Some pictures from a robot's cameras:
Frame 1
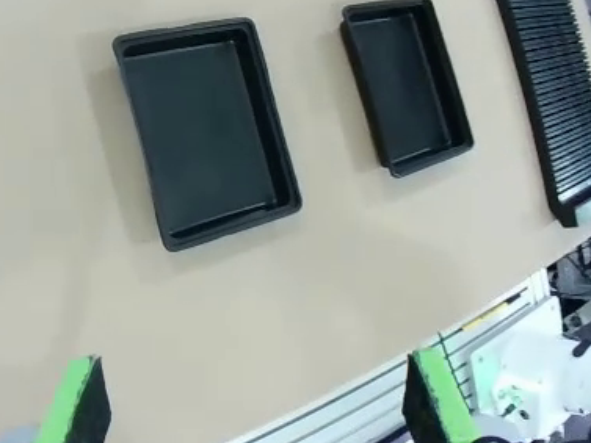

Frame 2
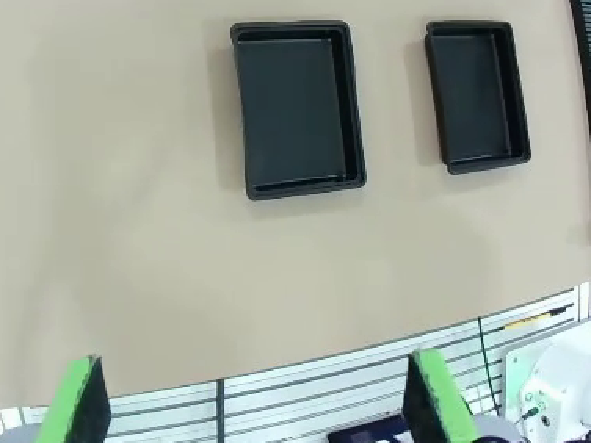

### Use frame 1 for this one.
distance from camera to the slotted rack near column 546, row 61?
about 746 mm

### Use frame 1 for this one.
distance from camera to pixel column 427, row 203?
about 648 mm

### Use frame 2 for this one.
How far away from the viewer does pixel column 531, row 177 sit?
about 750 mm

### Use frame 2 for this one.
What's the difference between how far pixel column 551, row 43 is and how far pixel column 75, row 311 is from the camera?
about 181 mm

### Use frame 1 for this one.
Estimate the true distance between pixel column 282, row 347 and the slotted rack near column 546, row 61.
about 553 mm

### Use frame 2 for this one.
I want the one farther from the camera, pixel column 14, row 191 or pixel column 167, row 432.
pixel column 167, row 432

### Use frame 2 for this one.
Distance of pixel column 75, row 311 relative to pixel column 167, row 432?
about 276 mm

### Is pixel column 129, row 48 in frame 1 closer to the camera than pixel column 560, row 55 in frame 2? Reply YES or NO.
YES

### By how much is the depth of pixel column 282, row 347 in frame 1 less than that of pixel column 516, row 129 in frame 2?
160 mm

